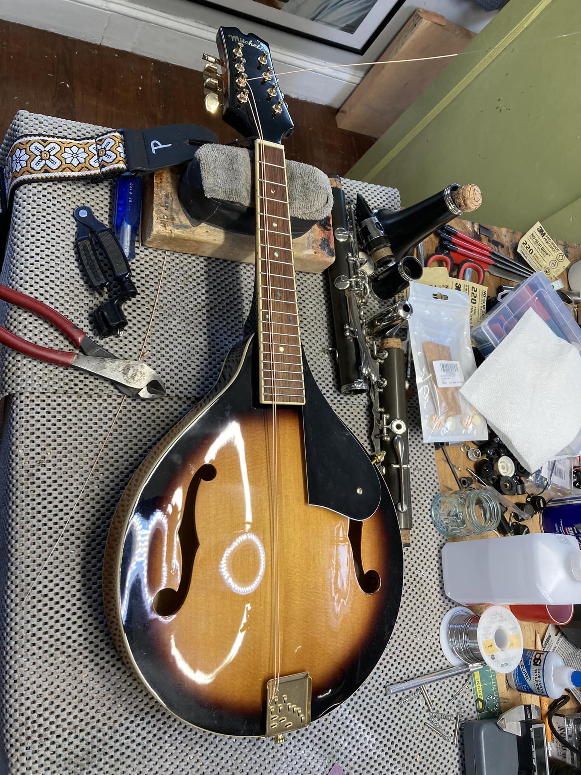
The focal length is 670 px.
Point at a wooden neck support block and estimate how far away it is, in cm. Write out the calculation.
Position in the image: (215, 238)
Edges: (141, 212), (333, 260)
Span in pixels = √((333 − 141)² + (260 − 212)²) = 198 px
True span ≈ 18.9 cm
Depth = focal length × true span / span in pixels = 670 × 18.9 / 198 = 64.0 cm
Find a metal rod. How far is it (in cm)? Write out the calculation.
Position in the image: (431, 678)
Edges: (386, 690), (481, 665)
Span in pixels = √((481 − 386)² + (690 − 665)²) = 98 px
True span ≈ 9.6 cm
Depth = focal length × true span / span in pixels = 670 × 9.6 / 98 = 65.6 cm
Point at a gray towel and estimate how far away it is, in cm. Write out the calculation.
Position in the image: (241, 181)
Edges: (198, 160), (332, 199)
Span in pixels = √((332 − 198)² + (199 − 160)²) = 140 px
True span ≈ 12.6 cm
Depth = focal length × true span / span in pixels = 670 × 12.6 / 140 = 60.3 cm
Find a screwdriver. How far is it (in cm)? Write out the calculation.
Position in the image: (479, 246)
Edges: (443, 227), (527, 267)
Span in pixels = √((527 − 443)² + (267 − 227)²) = 93 px
True span ≈ 11.8 cm
Depth = focal length × true span / span in pixels = 670 × 11.8 / 93 = 85.0 cm
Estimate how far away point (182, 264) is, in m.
0.656
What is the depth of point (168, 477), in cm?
51.6
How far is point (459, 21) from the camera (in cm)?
118.1
